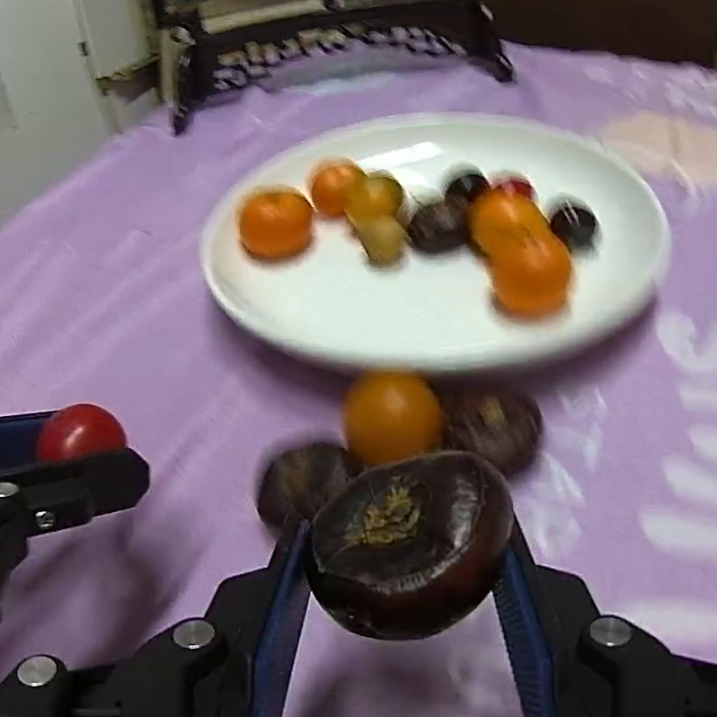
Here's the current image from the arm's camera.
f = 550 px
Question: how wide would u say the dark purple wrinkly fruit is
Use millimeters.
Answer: 41

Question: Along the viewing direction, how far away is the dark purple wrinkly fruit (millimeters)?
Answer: 98

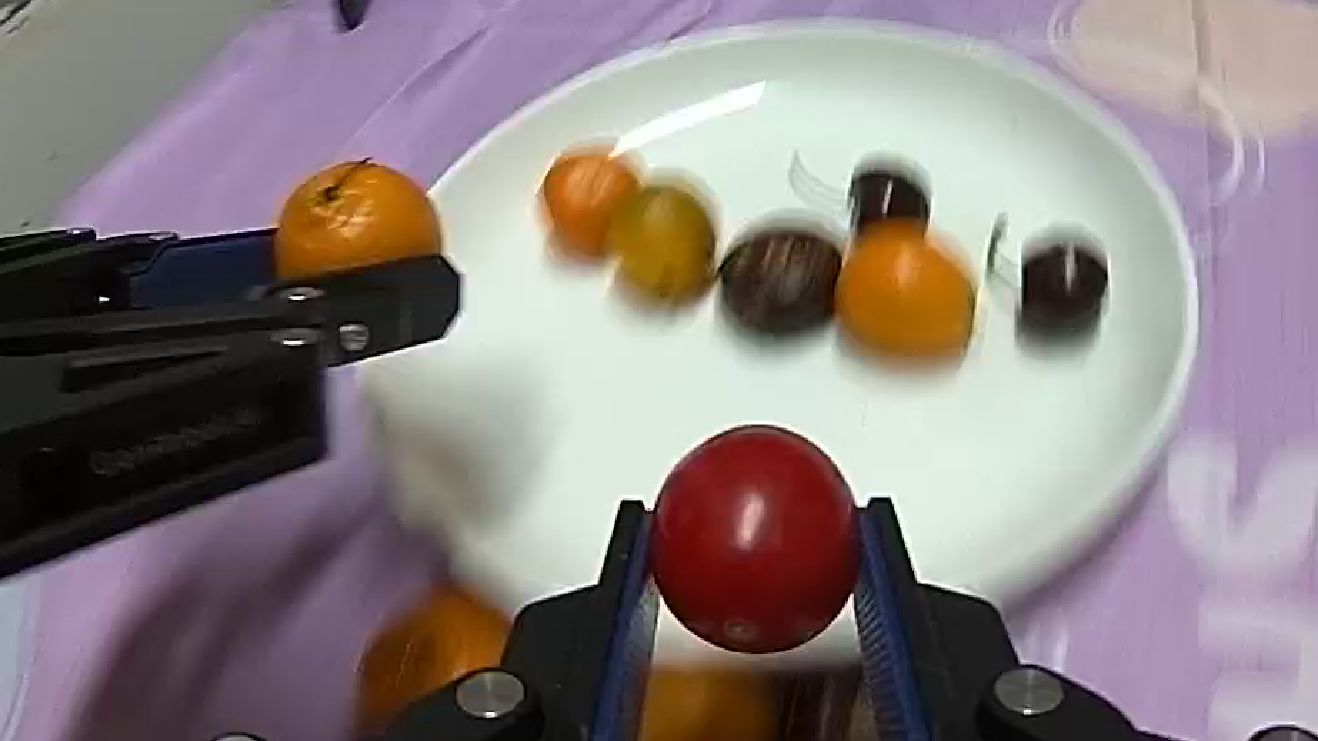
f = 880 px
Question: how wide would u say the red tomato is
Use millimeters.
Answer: 26

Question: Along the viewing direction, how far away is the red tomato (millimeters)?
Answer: 104

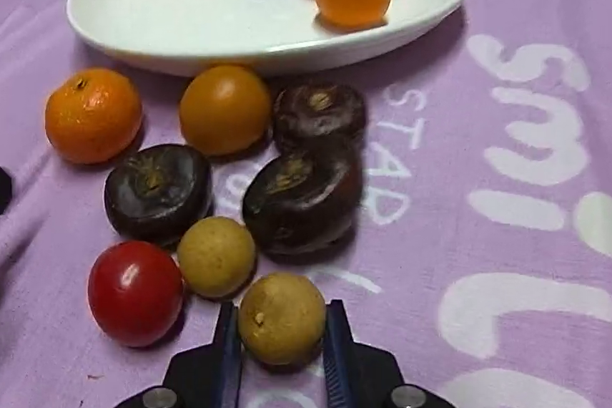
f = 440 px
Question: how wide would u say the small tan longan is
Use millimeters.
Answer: 23

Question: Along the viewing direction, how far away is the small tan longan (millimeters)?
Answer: 107

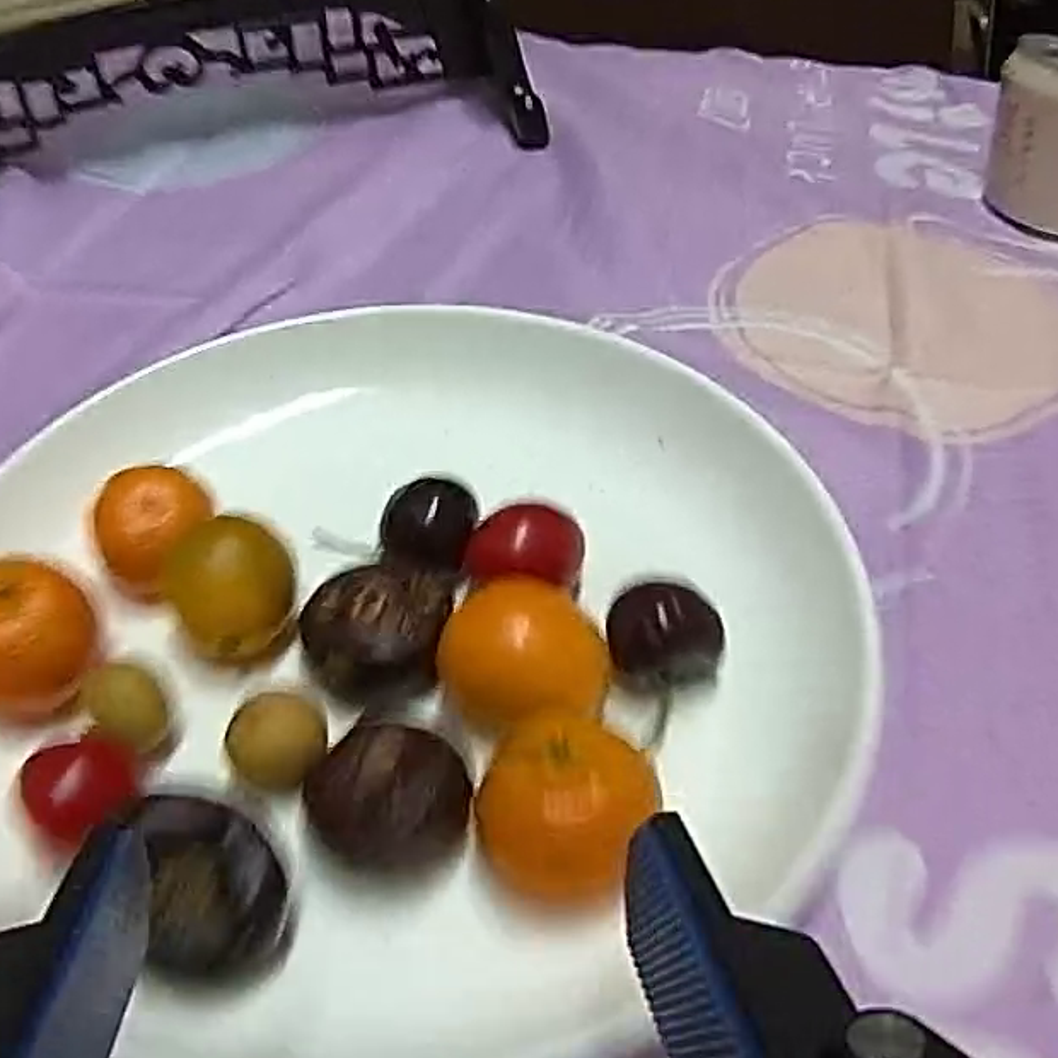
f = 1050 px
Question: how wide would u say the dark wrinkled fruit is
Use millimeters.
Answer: 37

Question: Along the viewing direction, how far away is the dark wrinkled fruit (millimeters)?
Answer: 223

